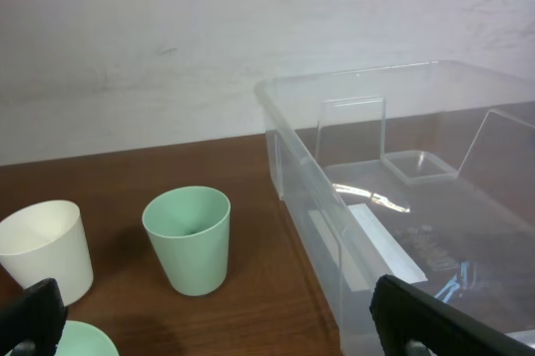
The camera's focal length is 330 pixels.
Ignore everything else; how wide is the green cup at (186, 214)? Use millimetres. A rough figure will do.
66
How long is the green cup at (186, 214) from one end to the other? Use millimetres. A rough figure will do.
101
What's the camera depth reading for the green cup at (186, 214)? Use millimetres. A rough figure will do.
330
